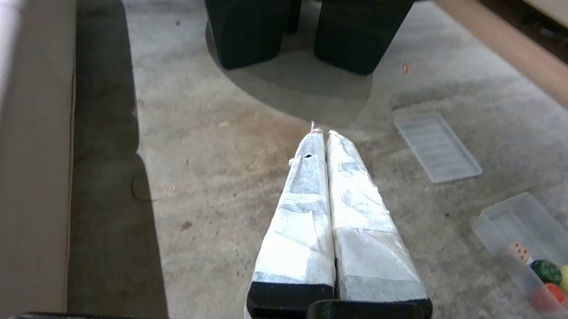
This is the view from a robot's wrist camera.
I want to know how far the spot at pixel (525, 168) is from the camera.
1.044 m

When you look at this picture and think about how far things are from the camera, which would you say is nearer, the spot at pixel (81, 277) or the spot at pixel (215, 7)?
the spot at pixel (81, 277)

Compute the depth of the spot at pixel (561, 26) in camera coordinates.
1.694 m

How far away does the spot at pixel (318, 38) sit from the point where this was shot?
1.223 m

